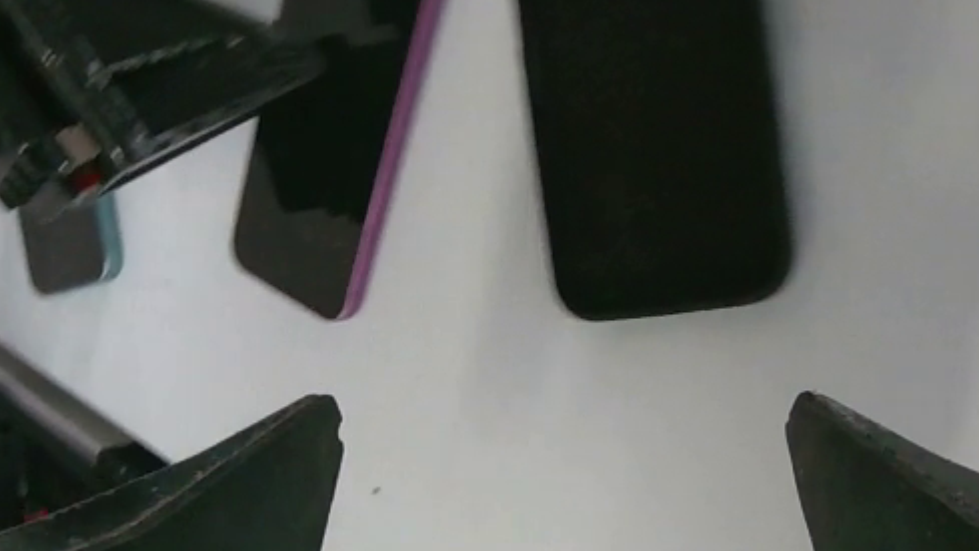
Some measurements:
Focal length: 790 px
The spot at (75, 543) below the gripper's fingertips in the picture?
yes
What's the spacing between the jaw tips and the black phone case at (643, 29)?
around 5.4 inches
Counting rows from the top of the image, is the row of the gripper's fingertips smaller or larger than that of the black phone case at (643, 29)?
larger
